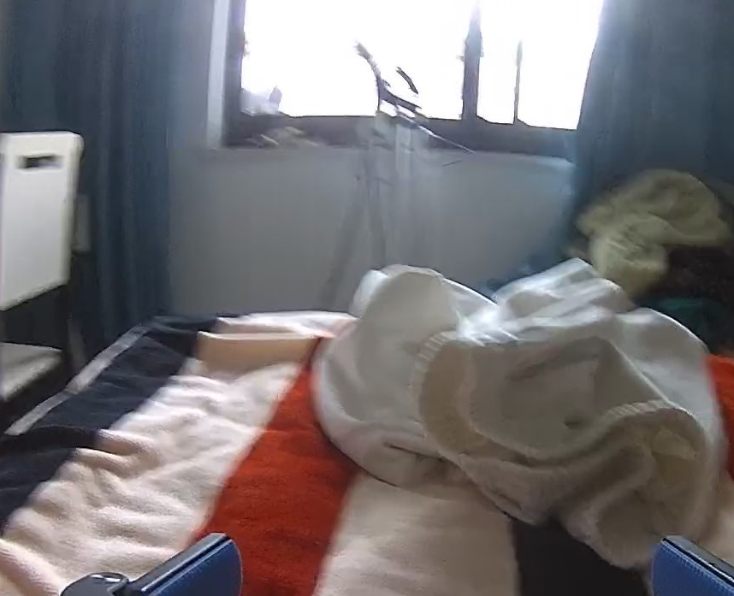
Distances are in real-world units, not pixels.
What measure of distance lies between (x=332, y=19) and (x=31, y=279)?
1.169 meters

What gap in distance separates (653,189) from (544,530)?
4.157ft

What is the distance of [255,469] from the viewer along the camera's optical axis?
442 mm

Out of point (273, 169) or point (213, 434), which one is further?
point (273, 169)

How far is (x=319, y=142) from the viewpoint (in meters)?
1.898

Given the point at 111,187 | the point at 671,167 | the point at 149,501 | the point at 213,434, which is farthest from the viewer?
the point at 111,187

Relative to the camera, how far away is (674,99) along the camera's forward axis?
149.0 centimetres

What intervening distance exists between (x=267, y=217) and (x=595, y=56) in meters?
1.051

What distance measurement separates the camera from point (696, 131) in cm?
149.7

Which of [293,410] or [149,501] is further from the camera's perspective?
[293,410]

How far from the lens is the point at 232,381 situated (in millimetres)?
607

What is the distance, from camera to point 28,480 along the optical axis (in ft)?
1.284

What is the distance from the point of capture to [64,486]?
39.1cm

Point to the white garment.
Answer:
(520,400)

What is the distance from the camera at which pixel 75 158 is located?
4.774 feet

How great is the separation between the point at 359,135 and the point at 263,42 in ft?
1.531

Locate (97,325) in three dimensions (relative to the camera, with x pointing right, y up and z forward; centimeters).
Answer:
(-88.4, -6.5, 194.9)

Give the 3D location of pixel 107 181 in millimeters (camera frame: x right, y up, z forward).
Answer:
(-831, 387, 1893)

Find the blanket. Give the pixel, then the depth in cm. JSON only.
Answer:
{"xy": [426, 588], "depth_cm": 31.8}
